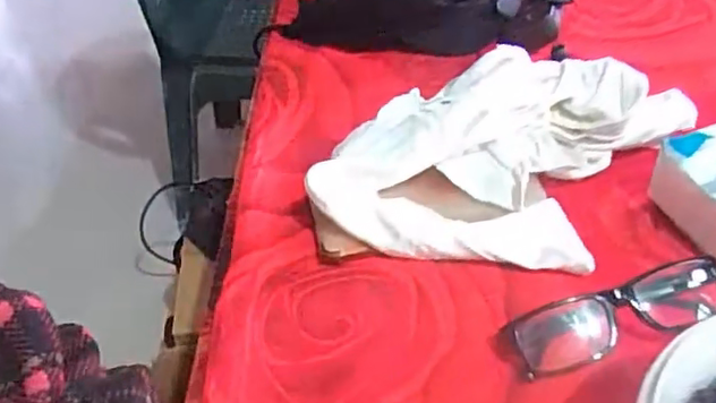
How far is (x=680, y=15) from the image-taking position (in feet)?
2.18

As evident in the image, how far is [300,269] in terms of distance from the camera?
0.45 m

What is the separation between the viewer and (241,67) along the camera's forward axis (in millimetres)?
1014

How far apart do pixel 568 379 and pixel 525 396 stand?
2.6cm

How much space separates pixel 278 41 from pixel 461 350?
41.5 centimetres

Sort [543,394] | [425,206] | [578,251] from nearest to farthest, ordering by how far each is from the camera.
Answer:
[543,394]
[578,251]
[425,206]

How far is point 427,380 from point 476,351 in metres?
0.03

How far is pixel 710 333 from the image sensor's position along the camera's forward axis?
0.32 meters

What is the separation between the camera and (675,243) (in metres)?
0.43

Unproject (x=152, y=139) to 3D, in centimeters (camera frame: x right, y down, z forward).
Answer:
(-58.2, -17.6, 193.0)

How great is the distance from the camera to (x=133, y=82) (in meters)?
1.90

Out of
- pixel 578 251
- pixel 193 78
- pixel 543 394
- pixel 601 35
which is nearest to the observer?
pixel 543 394

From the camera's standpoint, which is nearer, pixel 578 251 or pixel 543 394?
pixel 543 394

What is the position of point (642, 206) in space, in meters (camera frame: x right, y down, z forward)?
(0.195, 0.003, 0.466)

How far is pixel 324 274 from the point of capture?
1.475 ft

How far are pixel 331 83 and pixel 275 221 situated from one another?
18.6 cm

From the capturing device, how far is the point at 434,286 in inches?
17.23

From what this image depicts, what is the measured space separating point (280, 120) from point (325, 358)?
0.25 meters

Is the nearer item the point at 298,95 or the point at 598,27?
the point at 298,95

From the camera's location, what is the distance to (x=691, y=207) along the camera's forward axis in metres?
0.43

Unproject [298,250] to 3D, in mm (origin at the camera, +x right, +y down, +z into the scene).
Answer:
(-41, 34, 470)

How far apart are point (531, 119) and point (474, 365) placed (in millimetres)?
188

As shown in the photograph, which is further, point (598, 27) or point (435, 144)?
point (598, 27)
